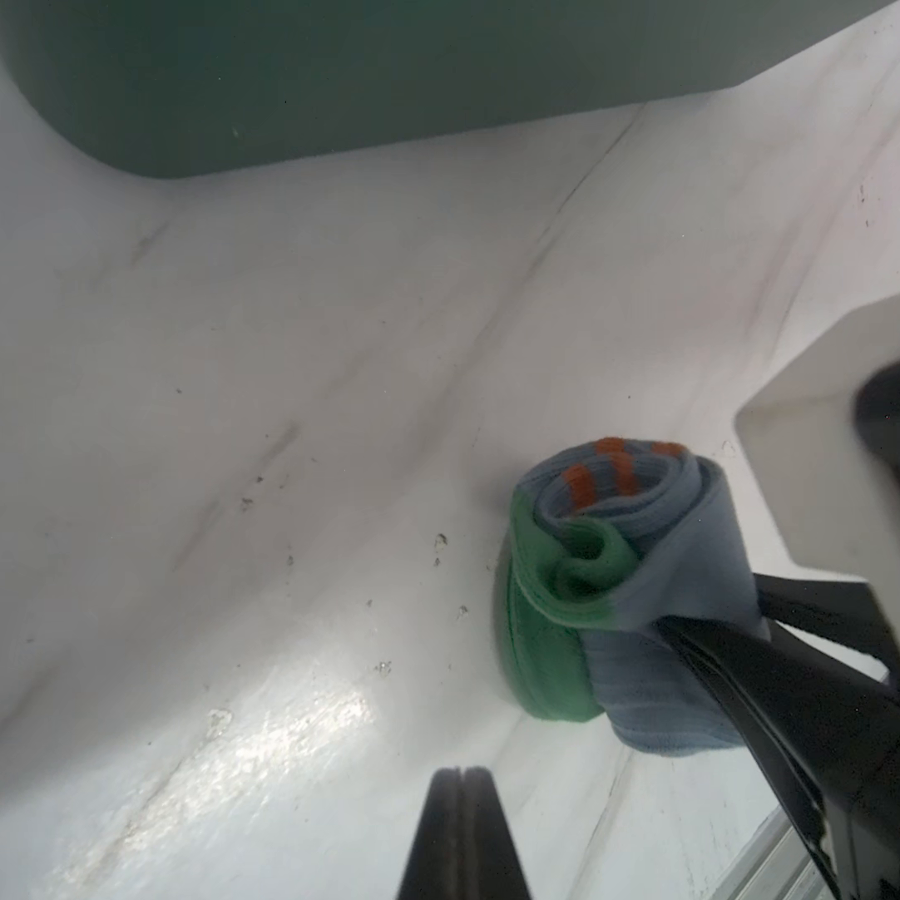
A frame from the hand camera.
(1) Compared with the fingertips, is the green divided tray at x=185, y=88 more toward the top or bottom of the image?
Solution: top
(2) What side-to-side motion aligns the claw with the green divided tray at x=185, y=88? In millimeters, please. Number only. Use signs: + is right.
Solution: -45
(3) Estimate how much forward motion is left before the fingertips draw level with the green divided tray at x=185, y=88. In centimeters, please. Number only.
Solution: 5.1
